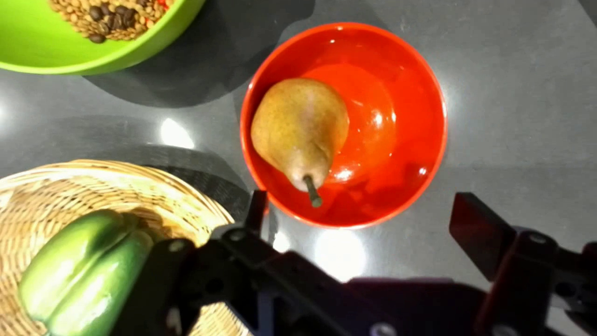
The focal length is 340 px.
is the orange-red bowl thinner than 2.5 inches across
A: No B: Yes
Answer: A
Quick check: width of the pear?
A: 1.2 inches B: 2.3 inches
Answer: B
Range to the orange-red bowl?
A: 49.8 inches B: 10.6 inches C: 22.9 inches
Answer: B
what is distance of the green pepper to the camera
A: 29.1 inches B: 8.6 inches C: 15.8 inches D: 53.4 inches
Answer: B
